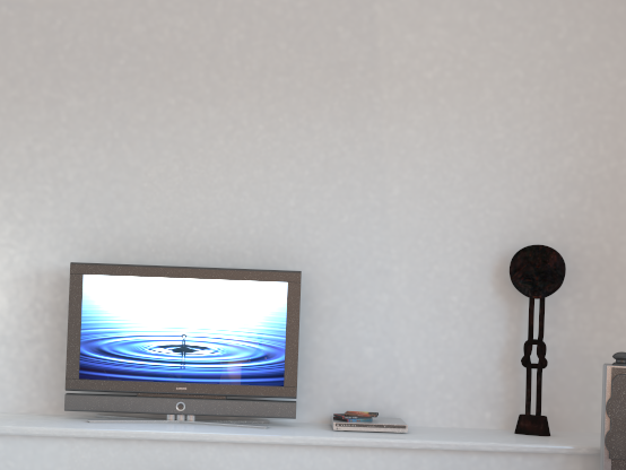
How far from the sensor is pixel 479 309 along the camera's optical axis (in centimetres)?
616

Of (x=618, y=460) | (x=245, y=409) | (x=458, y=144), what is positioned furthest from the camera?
(x=458, y=144)

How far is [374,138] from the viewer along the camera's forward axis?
245 inches

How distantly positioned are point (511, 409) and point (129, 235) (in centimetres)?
258

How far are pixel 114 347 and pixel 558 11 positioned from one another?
3404mm

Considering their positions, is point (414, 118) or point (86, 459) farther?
point (414, 118)

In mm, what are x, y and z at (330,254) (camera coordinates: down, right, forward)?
(123, 107, 6158)

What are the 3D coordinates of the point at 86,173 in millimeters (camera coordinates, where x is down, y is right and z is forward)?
(-374, -1385, 6144)

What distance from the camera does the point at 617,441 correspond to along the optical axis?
520cm

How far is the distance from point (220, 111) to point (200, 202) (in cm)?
58

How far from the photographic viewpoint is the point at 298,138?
6201mm

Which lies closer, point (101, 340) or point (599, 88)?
point (101, 340)

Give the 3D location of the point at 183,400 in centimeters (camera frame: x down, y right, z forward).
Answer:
(97, -76, 583)

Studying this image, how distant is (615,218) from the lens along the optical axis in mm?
6229

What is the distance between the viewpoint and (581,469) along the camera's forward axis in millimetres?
5522

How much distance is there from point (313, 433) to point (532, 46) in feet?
8.99

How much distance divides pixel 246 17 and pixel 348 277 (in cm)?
172

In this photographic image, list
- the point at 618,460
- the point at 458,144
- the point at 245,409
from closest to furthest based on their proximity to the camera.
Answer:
the point at 618,460 → the point at 245,409 → the point at 458,144

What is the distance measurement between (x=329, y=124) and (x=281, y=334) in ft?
4.40

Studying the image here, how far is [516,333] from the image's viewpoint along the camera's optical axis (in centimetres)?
616

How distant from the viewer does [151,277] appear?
5.87 m

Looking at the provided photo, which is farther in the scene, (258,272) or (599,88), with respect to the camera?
(599,88)

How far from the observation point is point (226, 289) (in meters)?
5.88
